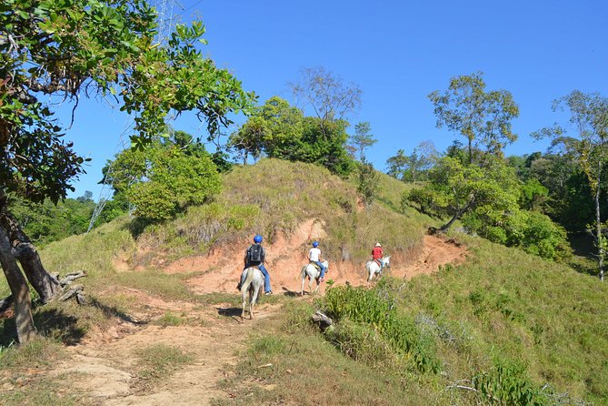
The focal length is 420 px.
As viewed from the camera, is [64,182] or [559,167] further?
[559,167]

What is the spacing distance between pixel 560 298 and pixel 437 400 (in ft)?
50.5

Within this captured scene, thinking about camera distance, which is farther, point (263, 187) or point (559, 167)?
point (559, 167)

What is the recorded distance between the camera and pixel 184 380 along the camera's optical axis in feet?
20.8

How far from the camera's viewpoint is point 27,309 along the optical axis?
271 inches

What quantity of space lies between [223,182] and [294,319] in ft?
47.6

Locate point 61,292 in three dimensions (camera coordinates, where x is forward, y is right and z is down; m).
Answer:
(9.19, -5.29, 1.95)

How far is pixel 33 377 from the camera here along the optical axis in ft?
19.3

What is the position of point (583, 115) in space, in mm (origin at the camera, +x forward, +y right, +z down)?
(29734, 19763, -6192)

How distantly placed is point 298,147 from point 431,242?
12.3m

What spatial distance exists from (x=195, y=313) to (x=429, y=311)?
298 inches

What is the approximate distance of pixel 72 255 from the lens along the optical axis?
18.9 m

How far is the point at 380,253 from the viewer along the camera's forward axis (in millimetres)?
18234

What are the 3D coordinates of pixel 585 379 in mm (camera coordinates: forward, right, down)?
(12719, 8509, 5311)

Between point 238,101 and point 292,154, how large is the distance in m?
25.2

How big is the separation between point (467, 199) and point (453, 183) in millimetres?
1307

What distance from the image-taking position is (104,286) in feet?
39.4

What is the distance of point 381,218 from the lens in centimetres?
2380

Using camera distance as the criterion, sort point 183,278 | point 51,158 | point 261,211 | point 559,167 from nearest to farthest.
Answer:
point 51,158, point 183,278, point 261,211, point 559,167

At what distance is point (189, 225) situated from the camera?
63.1 ft

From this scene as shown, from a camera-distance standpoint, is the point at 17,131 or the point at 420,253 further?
the point at 420,253

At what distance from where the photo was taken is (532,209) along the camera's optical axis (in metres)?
46.3

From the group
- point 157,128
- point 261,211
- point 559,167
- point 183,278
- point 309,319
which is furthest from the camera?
point 559,167
